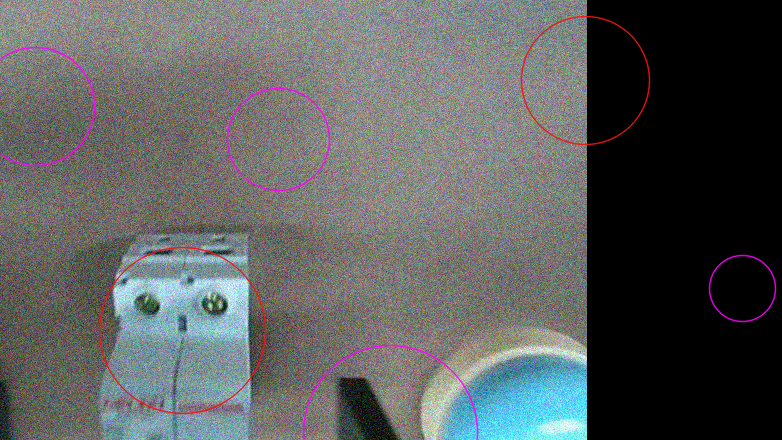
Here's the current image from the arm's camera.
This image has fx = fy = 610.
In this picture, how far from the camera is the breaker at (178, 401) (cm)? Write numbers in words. Fourteen centimetres
